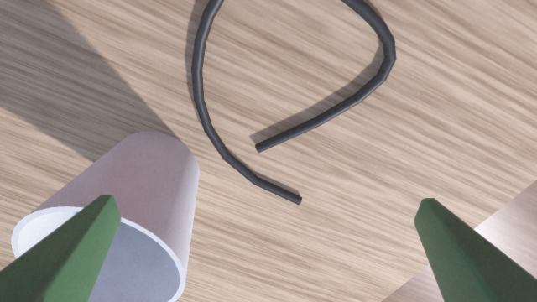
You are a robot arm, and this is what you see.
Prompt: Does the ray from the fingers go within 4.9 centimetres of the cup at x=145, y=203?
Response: No

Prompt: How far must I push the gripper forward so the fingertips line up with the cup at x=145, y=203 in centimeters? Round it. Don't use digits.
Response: Three centimetres

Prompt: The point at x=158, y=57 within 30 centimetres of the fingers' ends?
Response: Yes

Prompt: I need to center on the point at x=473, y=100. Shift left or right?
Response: Right

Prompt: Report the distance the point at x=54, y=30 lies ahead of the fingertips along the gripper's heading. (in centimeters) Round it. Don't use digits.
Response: Eleven centimetres

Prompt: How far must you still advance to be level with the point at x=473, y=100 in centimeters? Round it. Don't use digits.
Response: Nine centimetres

